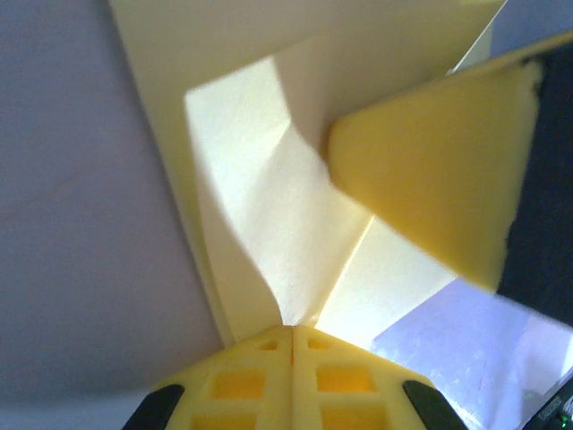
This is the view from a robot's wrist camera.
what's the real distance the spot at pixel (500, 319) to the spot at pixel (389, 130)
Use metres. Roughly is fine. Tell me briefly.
roughly 0.17 metres
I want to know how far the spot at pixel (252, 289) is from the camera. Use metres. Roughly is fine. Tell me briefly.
Depth: 0.08 metres.
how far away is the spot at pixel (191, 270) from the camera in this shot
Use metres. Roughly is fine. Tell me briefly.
Approximately 0.07 metres.
